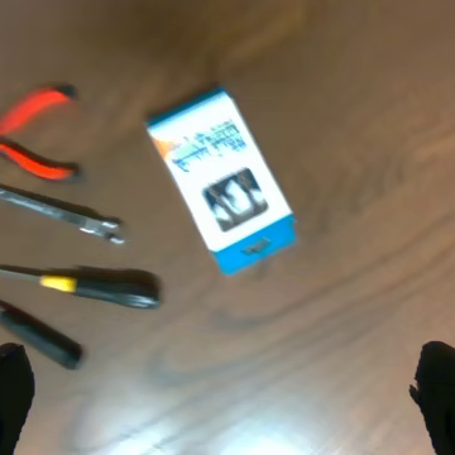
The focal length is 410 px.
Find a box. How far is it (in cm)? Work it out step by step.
Location: (201, 137)
Endpoints: (185, 105), (264, 258)
Span in the image = √((264 - 185)² + (258 - 105)²) = 172 px
True span ≈ 15.0 cm
Distance = focal length × true span / span in the image = 410 × 15.0 / 172 = 35.8 cm
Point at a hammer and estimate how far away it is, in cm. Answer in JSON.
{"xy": [49, 341], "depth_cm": 34.7}
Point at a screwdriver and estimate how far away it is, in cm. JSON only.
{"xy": [111, 288], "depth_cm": 34.8}
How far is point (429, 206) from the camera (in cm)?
38.1
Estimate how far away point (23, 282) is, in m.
0.36
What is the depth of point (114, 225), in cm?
35.9
